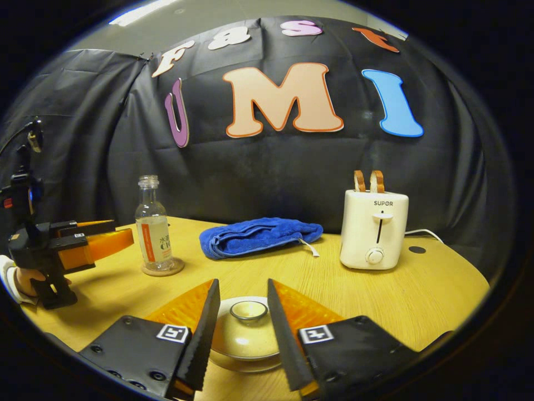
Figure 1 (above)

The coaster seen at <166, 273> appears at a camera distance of 26.8cm.
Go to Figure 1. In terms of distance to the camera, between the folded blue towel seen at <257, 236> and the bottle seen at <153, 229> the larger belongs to the folded blue towel.
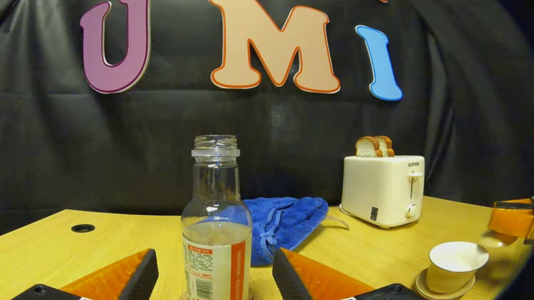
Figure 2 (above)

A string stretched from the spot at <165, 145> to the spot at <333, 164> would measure 40.9cm.
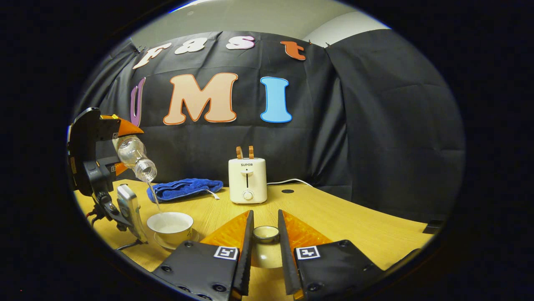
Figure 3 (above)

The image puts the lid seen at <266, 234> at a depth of 10.4cm.
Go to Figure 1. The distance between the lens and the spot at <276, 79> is 49.5cm.
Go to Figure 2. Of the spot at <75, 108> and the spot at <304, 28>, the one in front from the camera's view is the spot at <75, 108>.
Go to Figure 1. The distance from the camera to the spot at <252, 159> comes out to 58.6cm.
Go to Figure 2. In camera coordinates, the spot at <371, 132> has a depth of 60.1cm.
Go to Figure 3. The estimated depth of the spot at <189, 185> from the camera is 52.7cm.
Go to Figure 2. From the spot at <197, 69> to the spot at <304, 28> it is 30.8cm.
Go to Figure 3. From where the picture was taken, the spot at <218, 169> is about 64.6cm away.
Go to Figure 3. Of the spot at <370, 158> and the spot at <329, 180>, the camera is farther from the spot at <329, 180>.
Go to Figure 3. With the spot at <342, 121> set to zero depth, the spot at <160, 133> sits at -14.7cm.
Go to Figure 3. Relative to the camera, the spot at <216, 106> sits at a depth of 60.0cm.
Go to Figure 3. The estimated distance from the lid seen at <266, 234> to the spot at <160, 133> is 73.3cm.
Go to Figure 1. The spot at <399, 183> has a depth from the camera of 45.3cm.
